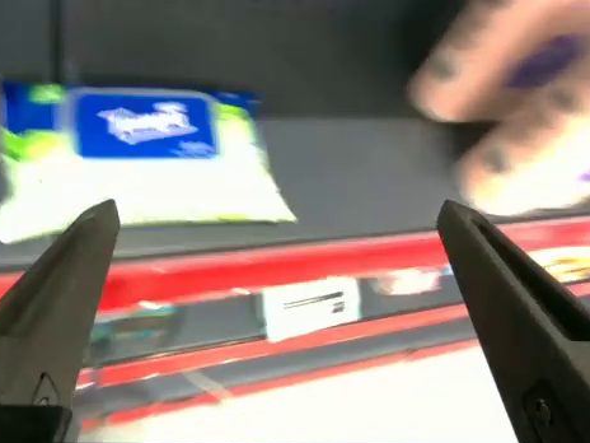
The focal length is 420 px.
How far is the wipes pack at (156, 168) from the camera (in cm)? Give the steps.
True size ≈ 18.7 cm
Edges: (2, 162), (270, 174)
Size in the image = √((270 − 2)² + (174 − 162)²) = 268 px
Distance from the camera = focal length × true size ÷ size in the image = 420 × 18.7 ÷ 268 = 29.3 cm
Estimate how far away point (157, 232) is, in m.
0.31
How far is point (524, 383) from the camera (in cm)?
8.1
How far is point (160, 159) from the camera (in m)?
0.28
